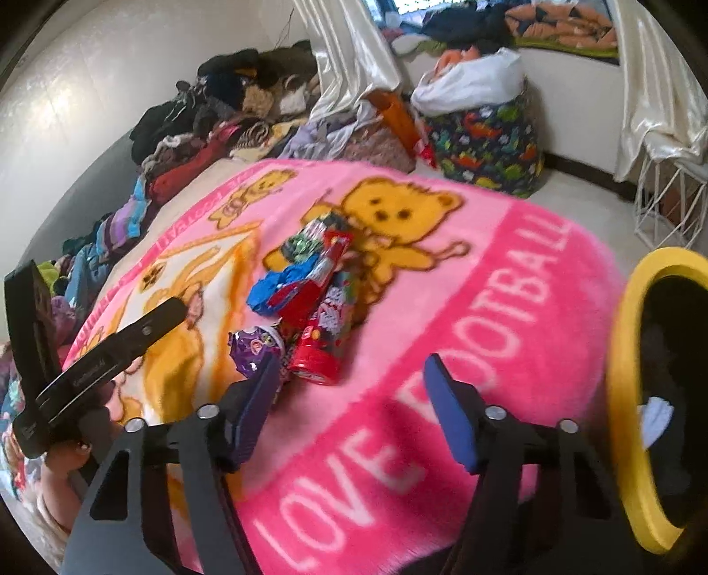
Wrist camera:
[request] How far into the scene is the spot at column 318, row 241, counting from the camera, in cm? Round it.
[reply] 28 centimetres
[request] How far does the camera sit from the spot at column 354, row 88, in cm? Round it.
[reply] 126 centimetres
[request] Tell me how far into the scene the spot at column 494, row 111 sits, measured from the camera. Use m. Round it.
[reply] 0.70 metres
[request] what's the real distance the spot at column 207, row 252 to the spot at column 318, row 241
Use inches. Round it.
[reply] 10 inches
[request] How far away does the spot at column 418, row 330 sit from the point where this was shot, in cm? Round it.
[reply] 20 centimetres
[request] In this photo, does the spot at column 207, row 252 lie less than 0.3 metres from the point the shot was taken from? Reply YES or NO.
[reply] NO
